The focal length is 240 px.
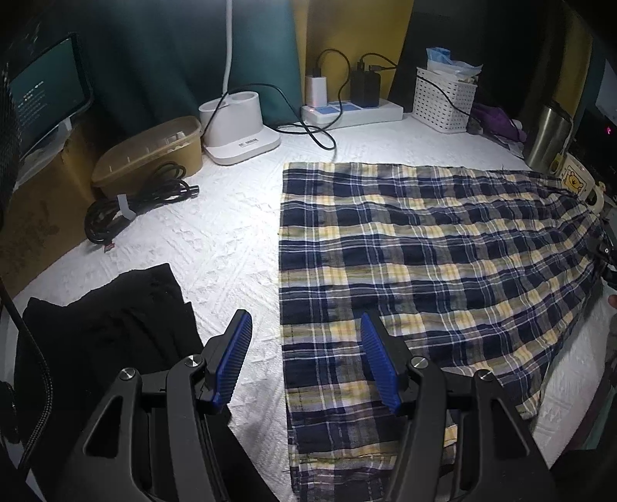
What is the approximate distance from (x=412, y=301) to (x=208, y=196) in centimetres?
22.7

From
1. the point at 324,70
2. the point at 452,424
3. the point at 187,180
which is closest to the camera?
the point at 452,424

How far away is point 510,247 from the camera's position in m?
0.17

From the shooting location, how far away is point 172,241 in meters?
0.20

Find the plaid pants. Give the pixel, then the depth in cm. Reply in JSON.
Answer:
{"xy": [424, 251], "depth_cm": 17.7}

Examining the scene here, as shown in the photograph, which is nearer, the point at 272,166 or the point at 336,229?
the point at 336,229

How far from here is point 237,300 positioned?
0.17 metres

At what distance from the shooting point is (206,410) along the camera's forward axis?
0.06m

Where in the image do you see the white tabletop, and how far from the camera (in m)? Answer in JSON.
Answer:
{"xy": [214, 246], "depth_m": 0.199}

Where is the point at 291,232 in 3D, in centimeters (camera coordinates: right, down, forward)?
(-1.2, -1.9, 19.5)

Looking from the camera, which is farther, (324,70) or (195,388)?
(324,70)

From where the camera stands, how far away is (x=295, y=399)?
0.12 meters

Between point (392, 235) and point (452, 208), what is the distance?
8.5 centimetres

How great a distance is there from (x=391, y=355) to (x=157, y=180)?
0.29 meters

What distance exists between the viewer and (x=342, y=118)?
0.34 meters

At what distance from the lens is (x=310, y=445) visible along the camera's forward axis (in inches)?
3.97

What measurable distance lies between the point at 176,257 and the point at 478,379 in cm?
22.7

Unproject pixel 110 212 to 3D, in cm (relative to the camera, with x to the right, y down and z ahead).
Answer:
(-22.9, -5.0, 20.4)

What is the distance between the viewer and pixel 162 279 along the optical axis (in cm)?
17.2
